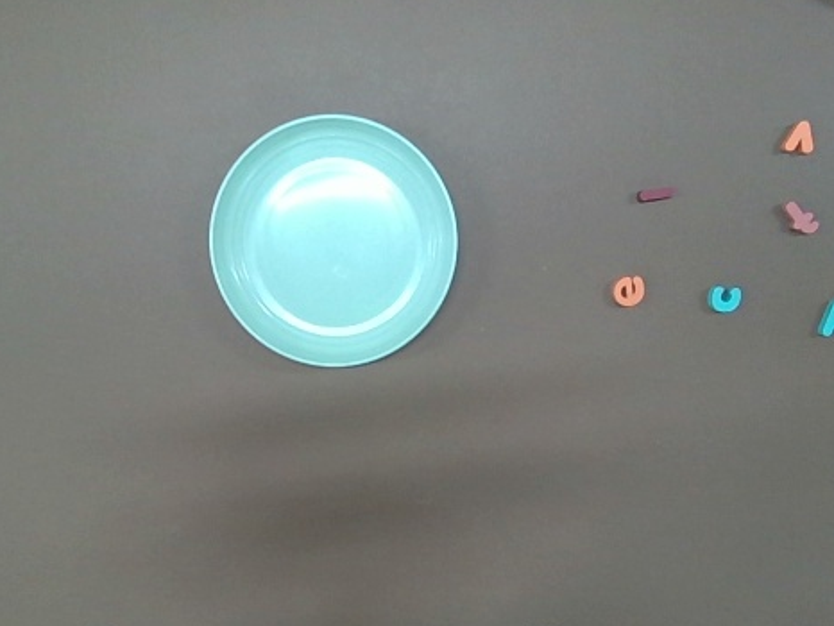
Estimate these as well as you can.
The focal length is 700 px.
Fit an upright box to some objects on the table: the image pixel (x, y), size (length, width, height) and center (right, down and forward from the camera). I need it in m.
blue plate: [333, 238]; [0.193, 0.192, 0.021]; [-0.068, -0.055, 0.572] m

